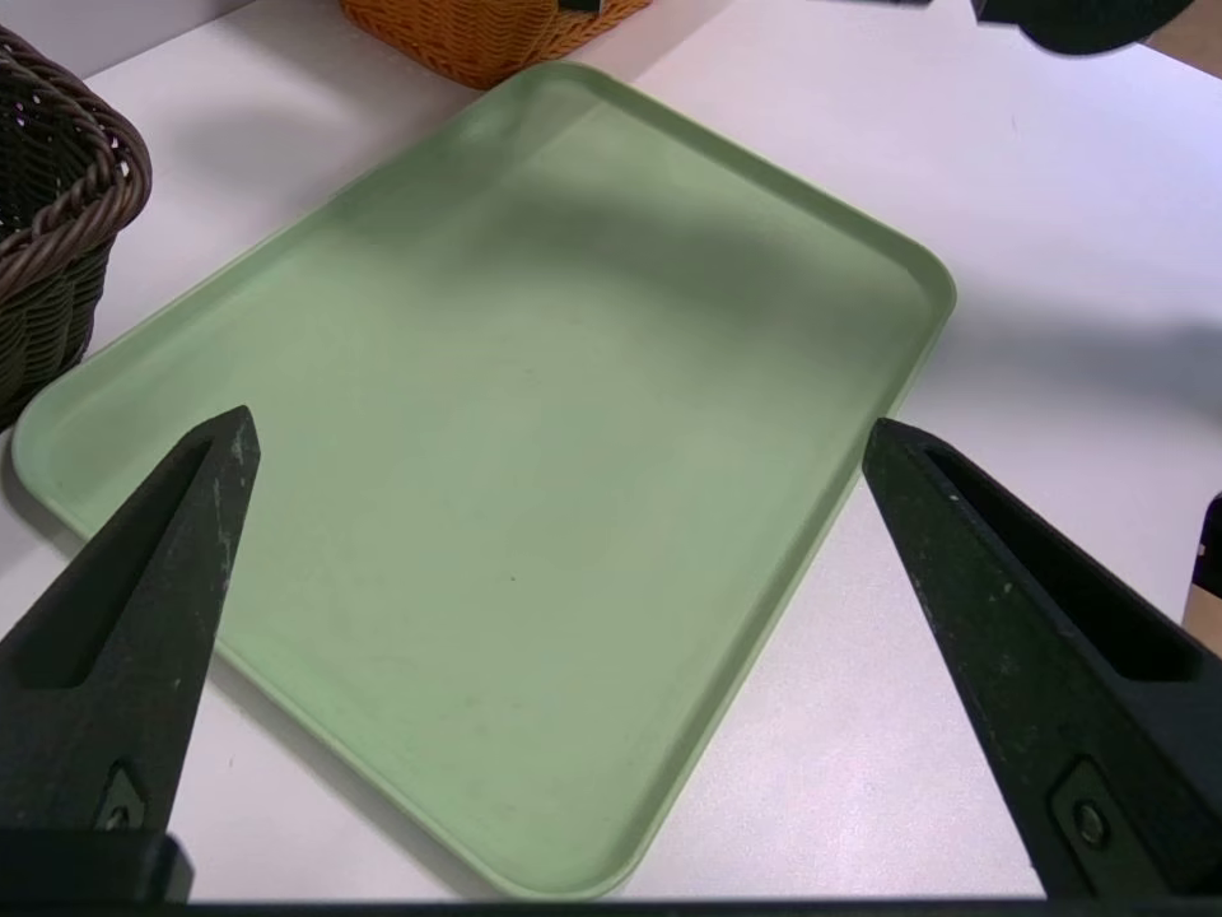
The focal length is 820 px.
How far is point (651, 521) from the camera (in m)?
0.33
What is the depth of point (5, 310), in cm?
24.4
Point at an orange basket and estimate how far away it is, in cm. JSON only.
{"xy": [475, 40], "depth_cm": 44.6}
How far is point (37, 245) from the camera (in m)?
0.23
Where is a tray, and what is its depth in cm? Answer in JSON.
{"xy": [570, 348], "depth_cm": 37.3}
